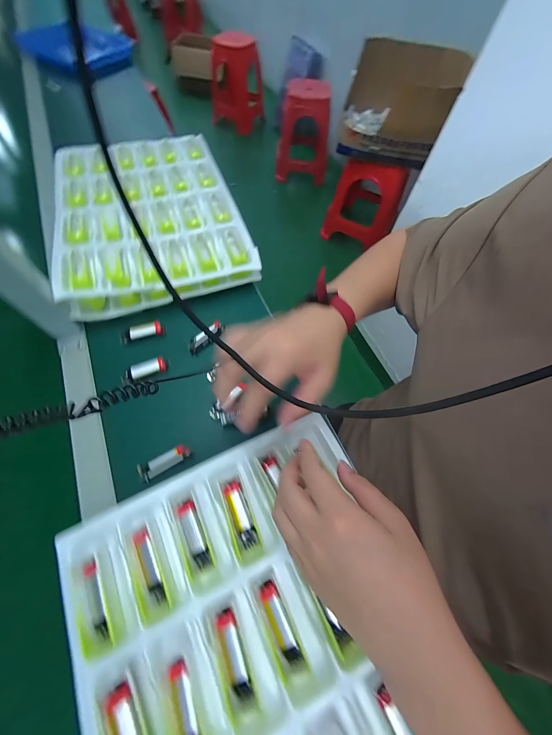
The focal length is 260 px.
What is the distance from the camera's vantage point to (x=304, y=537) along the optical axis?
0.194 meters

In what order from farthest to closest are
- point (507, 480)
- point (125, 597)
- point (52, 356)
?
1. point (52, 356)
2. point (125, 597)
3. point (507, 480)

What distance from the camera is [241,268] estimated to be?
446 mm

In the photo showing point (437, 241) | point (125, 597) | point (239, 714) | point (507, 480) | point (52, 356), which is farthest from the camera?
point (52, 356)

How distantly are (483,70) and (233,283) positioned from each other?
709 millimetres

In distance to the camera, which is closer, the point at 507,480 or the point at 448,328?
the point at 507,480

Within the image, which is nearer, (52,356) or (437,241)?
(437,241)

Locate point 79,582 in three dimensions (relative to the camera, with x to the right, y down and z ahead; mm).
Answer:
(-191, 211, 250)

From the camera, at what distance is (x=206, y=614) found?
24.4 centimetres

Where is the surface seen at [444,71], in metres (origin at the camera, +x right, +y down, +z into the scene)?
(0.618, -1.087, 0.969)

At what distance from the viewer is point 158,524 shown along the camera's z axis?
278mm

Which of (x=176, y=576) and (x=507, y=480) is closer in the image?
(x=507, y=480)

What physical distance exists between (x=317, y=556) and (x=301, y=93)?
7.715ft

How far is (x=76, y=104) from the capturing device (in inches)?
35.08

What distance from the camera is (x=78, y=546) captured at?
0.262 metres

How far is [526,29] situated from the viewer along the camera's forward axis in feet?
1.664

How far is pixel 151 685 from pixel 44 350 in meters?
0.577

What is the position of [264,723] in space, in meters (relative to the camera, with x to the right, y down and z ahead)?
(-0.010, 0.304, 0.215)

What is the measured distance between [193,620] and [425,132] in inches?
65.59

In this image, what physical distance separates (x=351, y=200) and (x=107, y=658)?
83.08 inches

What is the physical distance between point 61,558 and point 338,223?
181.3 cm

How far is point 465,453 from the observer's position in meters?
0.224

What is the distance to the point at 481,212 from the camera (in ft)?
0.859
